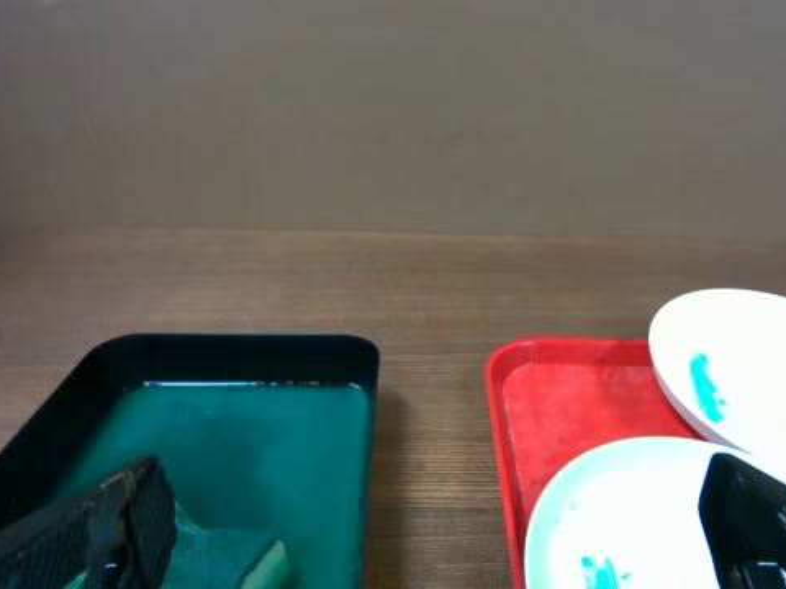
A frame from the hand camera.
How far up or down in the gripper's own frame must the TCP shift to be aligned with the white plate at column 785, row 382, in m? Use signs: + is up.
-0.15
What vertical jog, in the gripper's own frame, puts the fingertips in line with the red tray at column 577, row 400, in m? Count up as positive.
-0.15
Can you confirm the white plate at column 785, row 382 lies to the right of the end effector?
Yes
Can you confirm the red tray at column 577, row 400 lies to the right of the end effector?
Yes
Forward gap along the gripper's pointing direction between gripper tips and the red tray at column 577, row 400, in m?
0.23
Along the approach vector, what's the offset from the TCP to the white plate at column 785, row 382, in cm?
24
